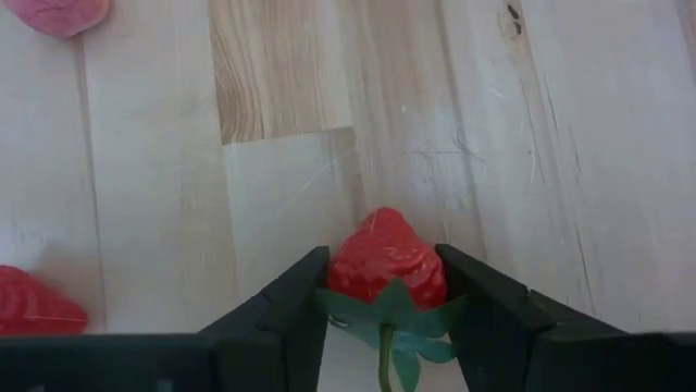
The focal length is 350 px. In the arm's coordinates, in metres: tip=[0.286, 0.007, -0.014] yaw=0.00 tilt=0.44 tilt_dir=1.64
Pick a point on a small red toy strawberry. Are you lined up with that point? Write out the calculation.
Small red toy strawberry: at (387, 259)
Where the gripper would land: (383, 258)
Error right in the image ≈ -0.001 m
Error up in the image ≈ 0.001 m
Image right, in the arm's axes = (cos(yaw), sin(yaw)) = (cos(0.00), sin(0.00)) = (1.000, 0.000)
Image up, in the arm's axes = (-sin(yaw), cos(yaw)) = (0.000, 1.000)
Move = error right × image right + error up × image up = -0.001 × (1.000, 0.000) + 0.001 × (0.000, 1.000) = (-0.001, 0.001) m
New position = tip + move = (0.286, 0.007) + (-0.001, 0.001) = (0.285, 0.008) m
Length of the move = √((-0.001)² + 0.001²) = 0.001 m
Lined up (within 0.02 m)? 0.001 < 0.02, so yes
